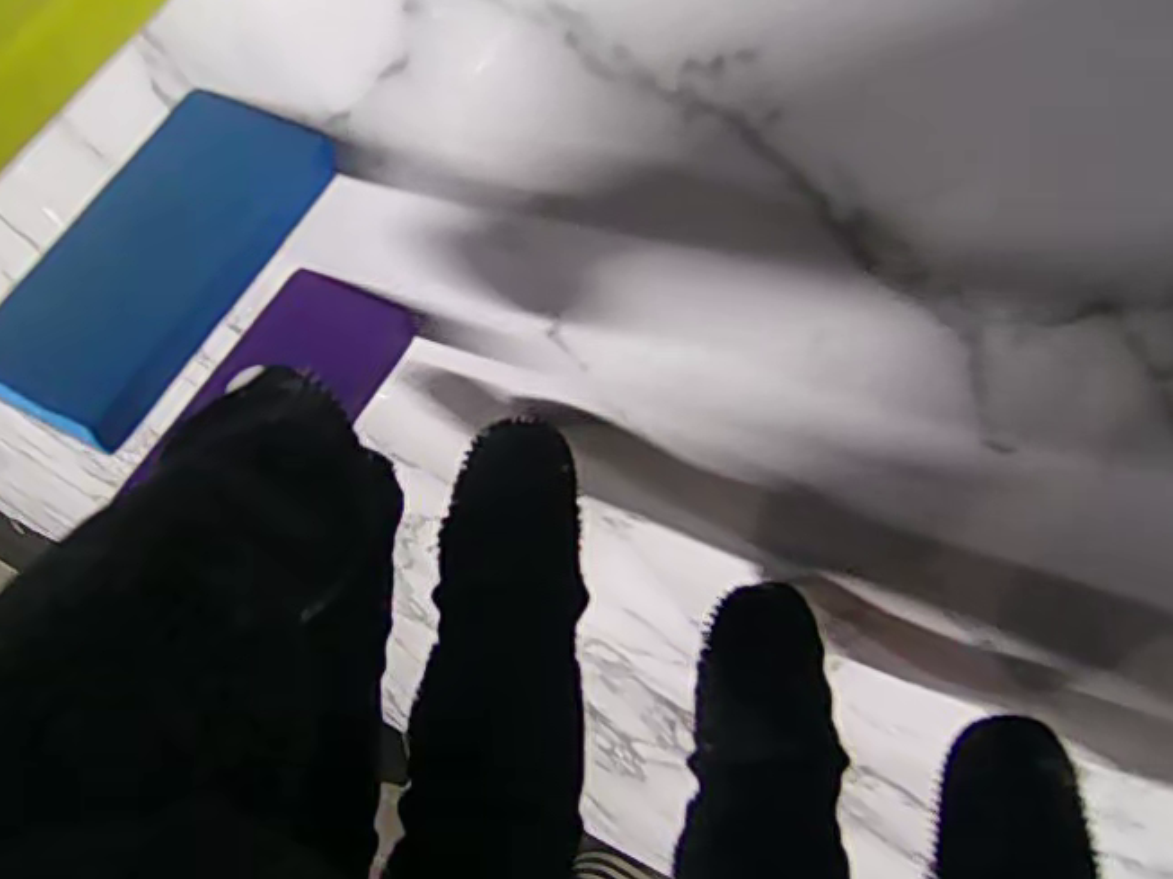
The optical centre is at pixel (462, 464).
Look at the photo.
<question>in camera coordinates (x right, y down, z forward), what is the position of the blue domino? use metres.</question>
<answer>(-0.041, -0.015, 0.107)</answer>
